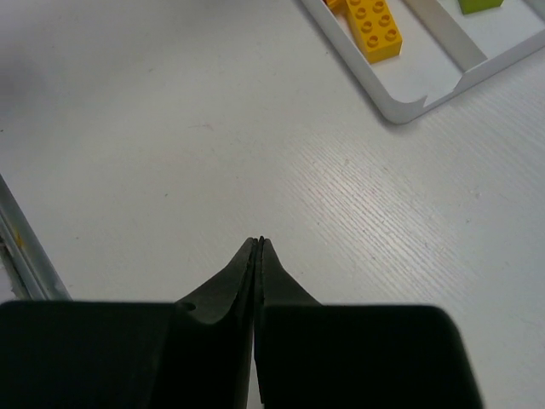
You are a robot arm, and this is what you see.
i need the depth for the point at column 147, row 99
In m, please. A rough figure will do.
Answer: 0.35 metres
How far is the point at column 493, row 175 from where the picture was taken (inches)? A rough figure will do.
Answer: 11 inches
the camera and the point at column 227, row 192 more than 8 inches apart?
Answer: yes
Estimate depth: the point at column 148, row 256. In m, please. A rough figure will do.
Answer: 0.31 metres
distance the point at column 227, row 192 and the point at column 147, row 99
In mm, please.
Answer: 142 millimetres
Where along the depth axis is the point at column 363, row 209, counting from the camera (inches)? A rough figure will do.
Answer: 11 inches
